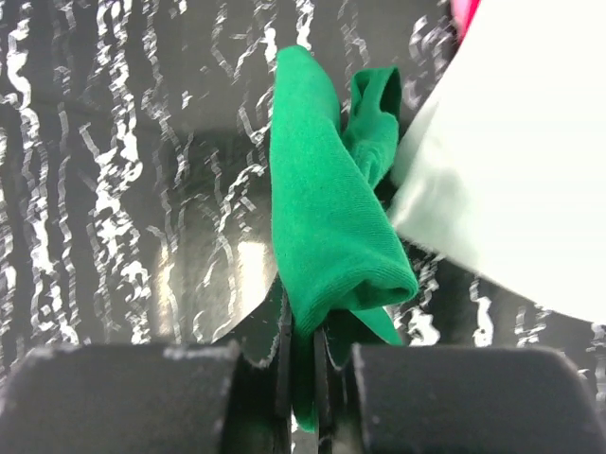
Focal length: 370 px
Question: How far away does pixel (77, 129) sit from the point where this was shot, in cm? A rough figure will do. Leave out the unit.
Answer: 42

Question: How far is pixel (77, 192) from where the picture was taken, in cm? A rough figure will do. Leave out the unit.
Answer: 42

Question: Depth estimate for pixel (562, 315), please. In cm, please. A rough figure will do. Leave out the unit.
Answer: 32

Question: Measure how far pixel (369, 283) and pixel (24, 44) are from each other. In cm, please. A rough figure will do. Leave out the unit.
Answer: 52

Question: Which of pixel (502, 331) and pixel (369, 283) is at the greater distance from the camera?
Answer: pixel (502, 331)

Question: Tell me how far it is between pixel (502, 331) and pixel (77, 129). In cm, please. A rough figure will do. Leave out the unit.
Answer: 49

